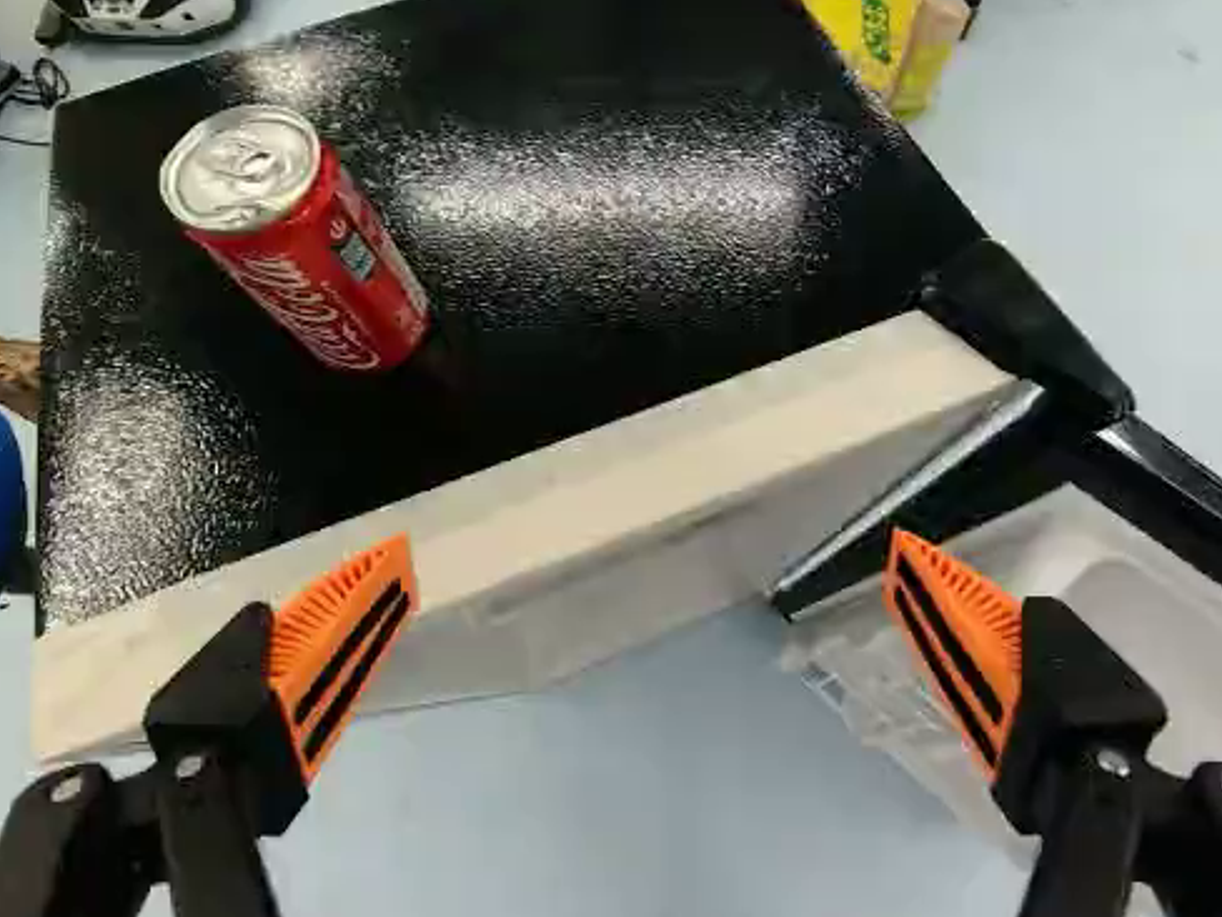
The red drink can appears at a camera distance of 21.6 cm.
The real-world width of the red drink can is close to 5.8 cm.
